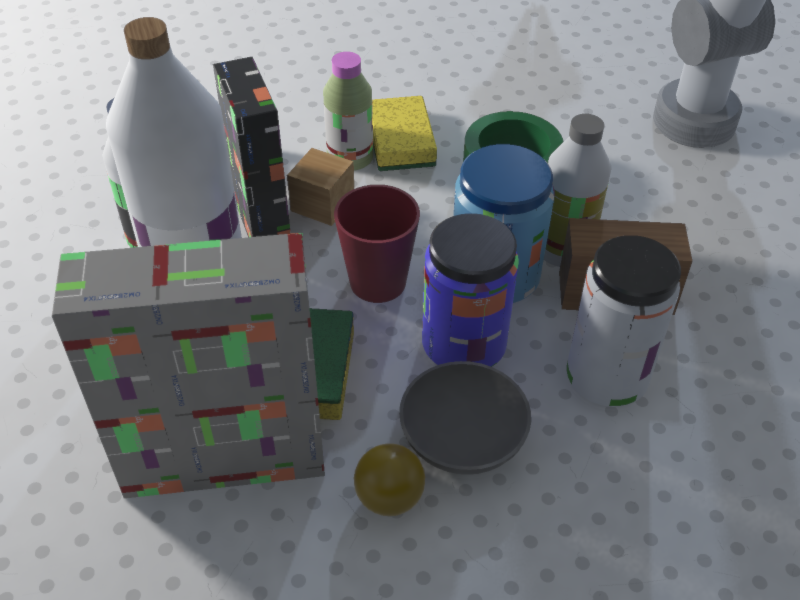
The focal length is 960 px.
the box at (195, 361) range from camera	66.7 cm
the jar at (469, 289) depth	78.4 cm
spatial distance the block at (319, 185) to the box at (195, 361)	34.4 cm
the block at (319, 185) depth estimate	96.6 cm
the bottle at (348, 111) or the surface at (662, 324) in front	the surface at (662, 324)
